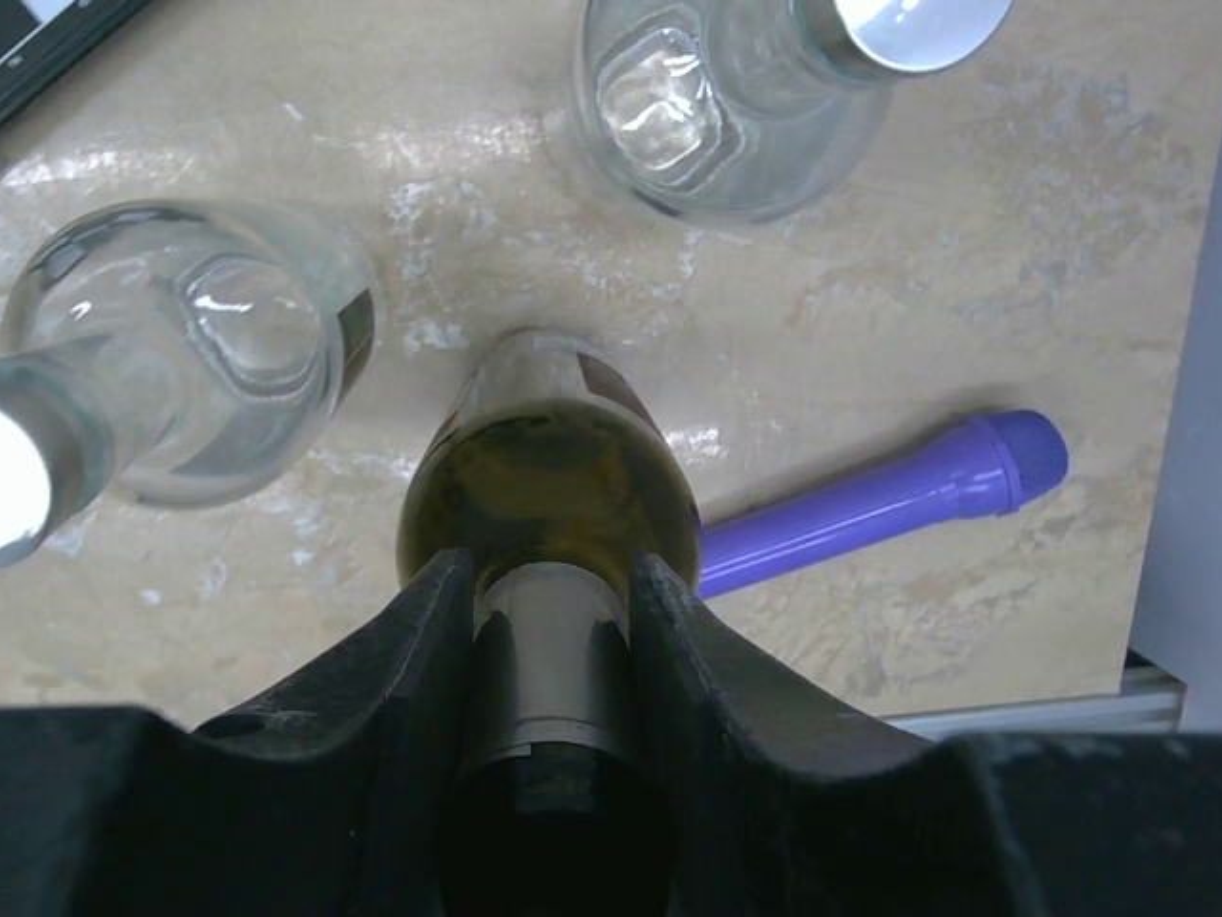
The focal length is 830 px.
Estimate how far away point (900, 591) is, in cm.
44.1
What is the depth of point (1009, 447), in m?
0.38
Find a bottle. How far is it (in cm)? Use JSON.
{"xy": [189, 306], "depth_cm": 21.3}
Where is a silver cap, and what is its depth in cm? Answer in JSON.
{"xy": [886, 39], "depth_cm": 13.5}
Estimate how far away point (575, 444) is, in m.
0.18
